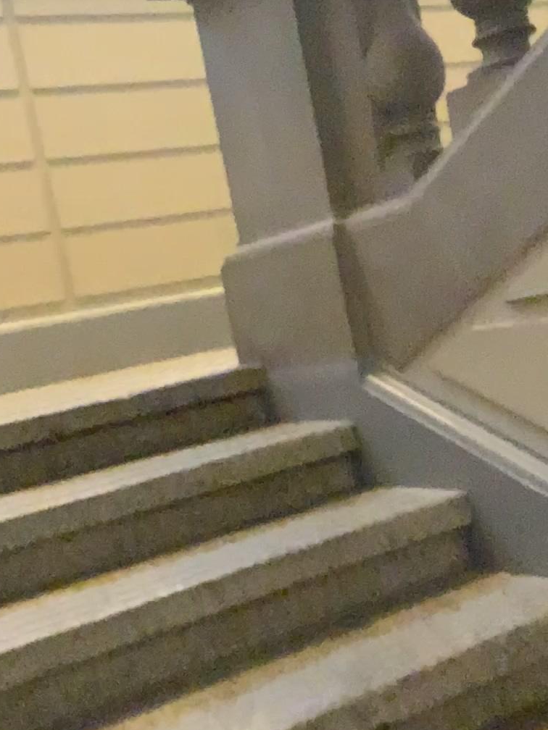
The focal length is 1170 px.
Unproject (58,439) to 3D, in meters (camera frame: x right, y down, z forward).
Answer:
(-0.48, 0.16, 2.57)

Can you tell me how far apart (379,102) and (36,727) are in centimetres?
142

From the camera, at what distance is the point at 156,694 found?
6.20ft

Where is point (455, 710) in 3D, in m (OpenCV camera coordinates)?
(0.29, 0.55, 1.83)

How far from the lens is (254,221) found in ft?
9.12

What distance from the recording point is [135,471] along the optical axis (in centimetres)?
238

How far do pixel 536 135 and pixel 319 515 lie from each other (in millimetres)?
822

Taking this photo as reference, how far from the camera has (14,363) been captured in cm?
484

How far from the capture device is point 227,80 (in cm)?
280

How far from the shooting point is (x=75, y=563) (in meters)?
2.18

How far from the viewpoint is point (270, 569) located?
2023 millimetres

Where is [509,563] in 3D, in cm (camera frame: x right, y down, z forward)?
(45, 38, 221)

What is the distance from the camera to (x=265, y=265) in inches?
107

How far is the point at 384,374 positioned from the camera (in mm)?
2485
